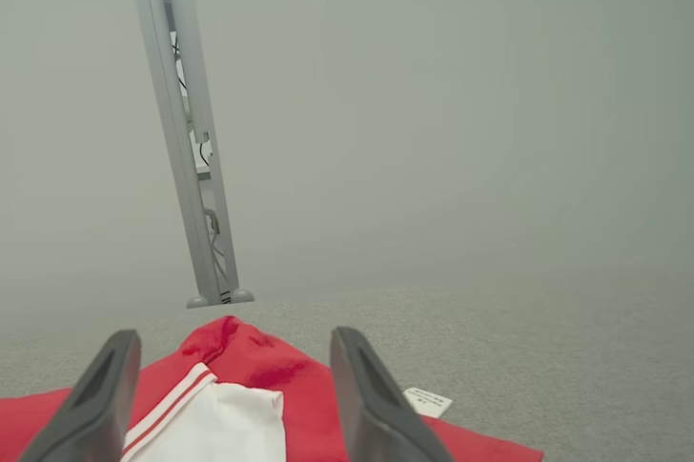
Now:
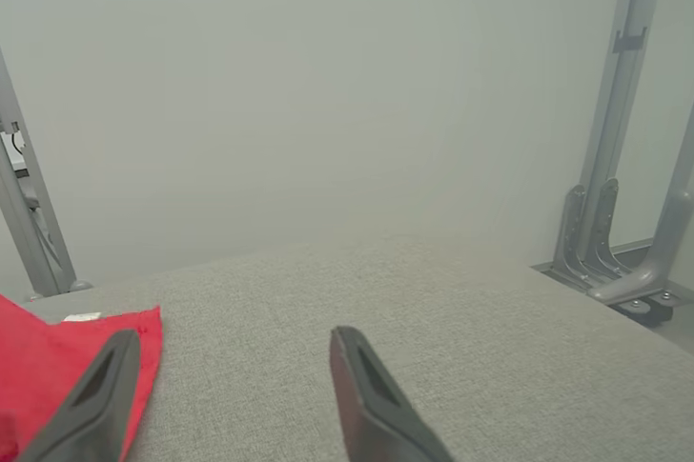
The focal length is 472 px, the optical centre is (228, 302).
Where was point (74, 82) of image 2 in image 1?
[267, 94]
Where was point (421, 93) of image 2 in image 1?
[653, 115]
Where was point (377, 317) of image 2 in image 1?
[635, 377]
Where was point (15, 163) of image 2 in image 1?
[199, 166]
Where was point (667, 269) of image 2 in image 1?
out of view
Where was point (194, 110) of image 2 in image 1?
[384, 126]
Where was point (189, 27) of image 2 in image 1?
[391, 39]
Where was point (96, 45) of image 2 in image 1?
[293, 58]
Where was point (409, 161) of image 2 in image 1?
[626, 191]
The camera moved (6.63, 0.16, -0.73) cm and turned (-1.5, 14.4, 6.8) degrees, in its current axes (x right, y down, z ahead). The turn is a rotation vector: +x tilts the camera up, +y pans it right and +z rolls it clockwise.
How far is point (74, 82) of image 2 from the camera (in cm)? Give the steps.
Match in image 1: (267, 94)
Lens distortion: small
Without the rotation = (267, 94) rotated by (1.5, -14.4, -6.8) degrees = (121, 79)
Parallax in x = 121 - 74 = 47 px
Pixels from centre = 121 - 228 = -107 px
Depth = (focal length * move right - pixels from centre * move ahead) / parallax = (472 * 6.63 - (-107) * (-0.73)) / 47 = (3129.36 - 78.11) / 47 = 3051.25 / 47 = 64.9 cm
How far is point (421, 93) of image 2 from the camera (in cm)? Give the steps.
Match in image 1: (653, 115)
Lens distortion: too large to triangulate
Depth by eye ≈ 73.6 cm
